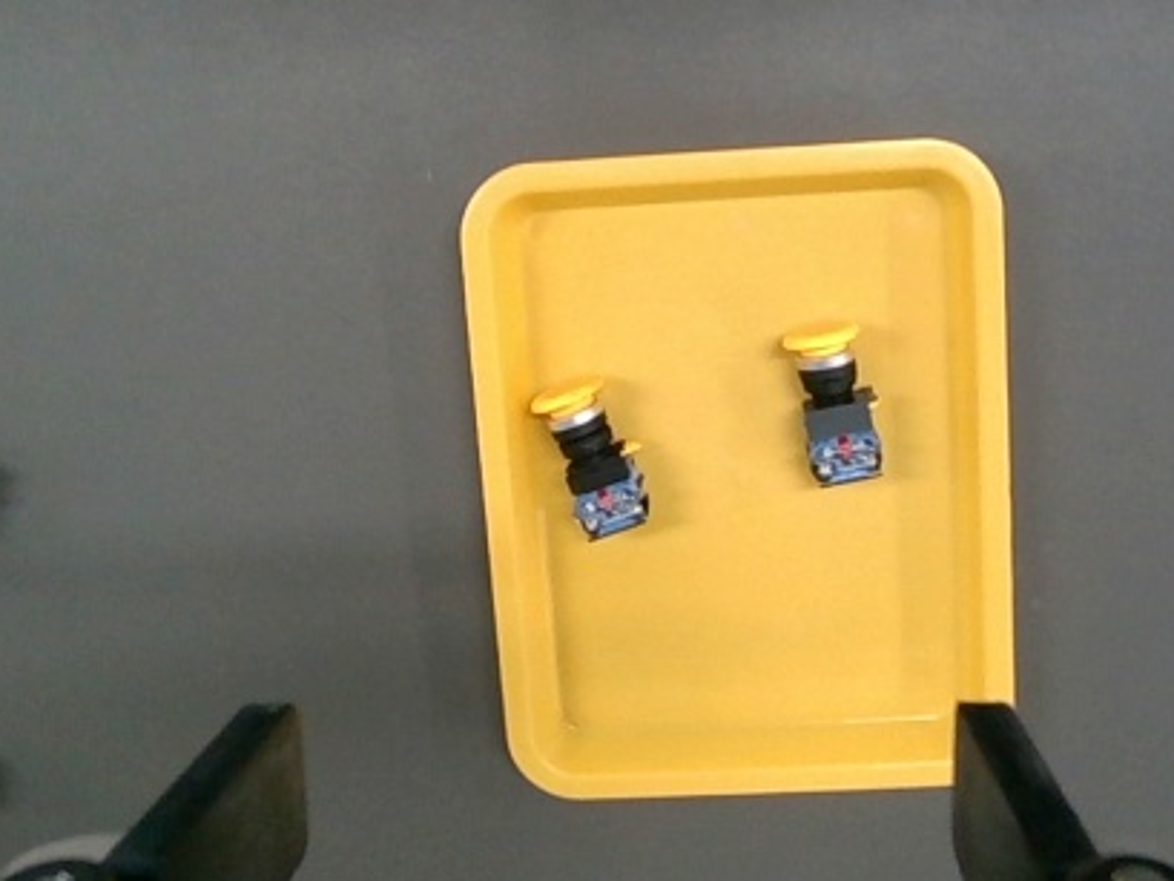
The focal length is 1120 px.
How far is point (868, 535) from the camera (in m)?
0.590
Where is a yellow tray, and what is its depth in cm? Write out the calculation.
Position in the image: (790, 632)
Opposite edges: (728, 154), (755, 790)
Apparent size = sqrt((755 - 728)^2 + (790 - 154)^2) = 637 px
Actual size: about 33.3 cm
Depth = focal length * actual size / apparent size = 1120 * 33.3 / 637 = 58.5 cm
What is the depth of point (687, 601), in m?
0.601
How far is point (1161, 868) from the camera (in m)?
0.106
